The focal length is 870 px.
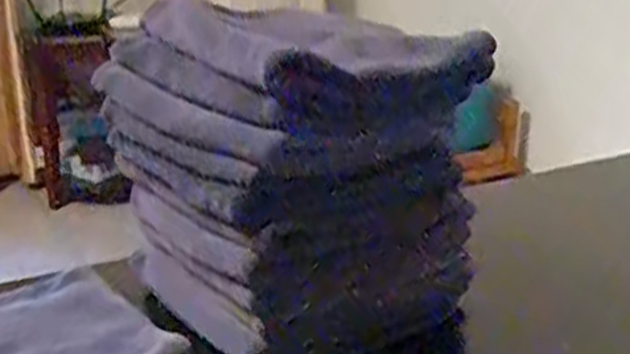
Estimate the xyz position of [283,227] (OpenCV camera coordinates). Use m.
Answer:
(-0.018, 0.030, 0.507)

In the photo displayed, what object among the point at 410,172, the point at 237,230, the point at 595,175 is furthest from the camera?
the point at 595,175

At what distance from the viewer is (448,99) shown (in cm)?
56.3

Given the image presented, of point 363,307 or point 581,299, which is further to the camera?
point 581,299

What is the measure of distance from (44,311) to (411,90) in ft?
0.939

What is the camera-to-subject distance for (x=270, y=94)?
46.5cm

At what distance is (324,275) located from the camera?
0.543 m

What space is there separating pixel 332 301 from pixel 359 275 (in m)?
0.025

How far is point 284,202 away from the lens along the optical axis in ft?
1.642

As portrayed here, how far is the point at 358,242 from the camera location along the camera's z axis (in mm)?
553

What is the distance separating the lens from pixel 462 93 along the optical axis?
22.45 inches

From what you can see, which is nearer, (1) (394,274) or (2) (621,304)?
(1) (394,274)

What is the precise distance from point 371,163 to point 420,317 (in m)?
0.128

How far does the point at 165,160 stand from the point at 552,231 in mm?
640

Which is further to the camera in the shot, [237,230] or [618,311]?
[618,311]

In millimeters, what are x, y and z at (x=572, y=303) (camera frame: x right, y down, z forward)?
(323, 158, 1104)

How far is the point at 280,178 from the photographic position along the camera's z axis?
49.0 cm

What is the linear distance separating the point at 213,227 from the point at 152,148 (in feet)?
0.247

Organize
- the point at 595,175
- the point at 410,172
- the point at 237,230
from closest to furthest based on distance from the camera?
the point at 237,230 → the point at 410,172 → the point at 595,175

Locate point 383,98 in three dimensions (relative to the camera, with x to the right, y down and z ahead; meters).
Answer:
(0.042, -0.048, 0.532)

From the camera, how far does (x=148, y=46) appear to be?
57.0 cm

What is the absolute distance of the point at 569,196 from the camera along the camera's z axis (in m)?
1.060

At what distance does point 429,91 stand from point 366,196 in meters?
0.078
